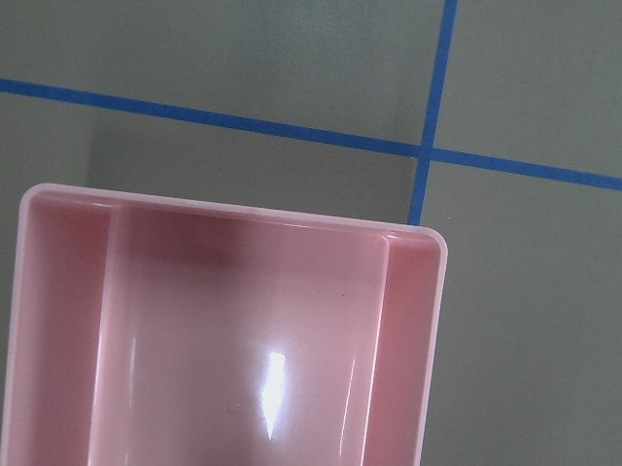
nearest pick (the spot at pixel [249, 27], the spot at pixel [414, 282]) ... the spot at pixel [414, 282]
closer one (the spot at pixel [439, 246], the spot at pixel [190, 401]) ... the spot at pixel [439, 246]
the spot at pixel [574, 277] depth from viewpoint ... 0.373 meters
estimated 3D distance, the spot at pixel [414, 282] to the spot at pixel [439, 246] ... 0.049 meters
the spot at pixel [547, 236] distance from viewpoint ... 0.370 meters
depth at the spot at pixel [538, 106] ... 0.363 meters
